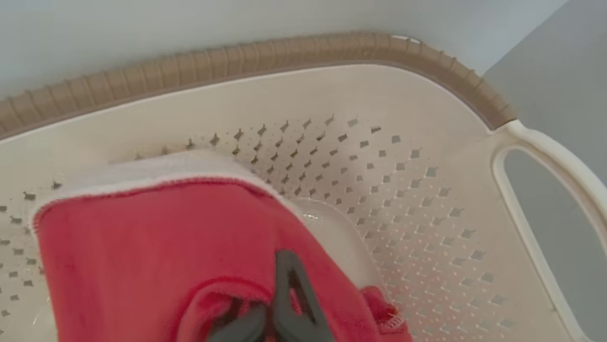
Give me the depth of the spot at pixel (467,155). roughly 183 mm
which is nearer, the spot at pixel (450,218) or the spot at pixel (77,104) the spot at pixel (77,104)
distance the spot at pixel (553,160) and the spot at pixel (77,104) roughly 174 mm
